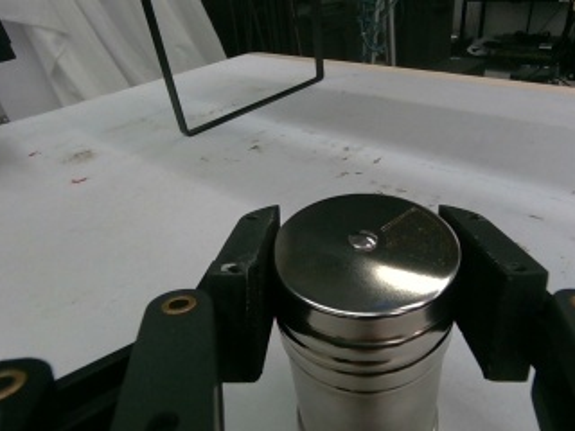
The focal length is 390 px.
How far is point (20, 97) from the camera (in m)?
1.477
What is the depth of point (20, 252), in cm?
22.6
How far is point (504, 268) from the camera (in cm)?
7.2
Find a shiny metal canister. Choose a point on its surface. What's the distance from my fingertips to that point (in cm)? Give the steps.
Where the fingertips would meet: at (354, 237), depth ≈ 11.2 cm
Shiny metal canister: at (369, 252), depth ≈ 7.9 cm
Ahead = object depth - fingertip depth = 7.9 - 11.2 = -3.3 cm
Right of the fingertips ≈ 0.0 cm
Down from the fingertips ≈ 0.1 cm
Total distance = √(ahead² + right² + down²) = √((-3.3)² + 0.0² + 0.1²) = 3.3 cm
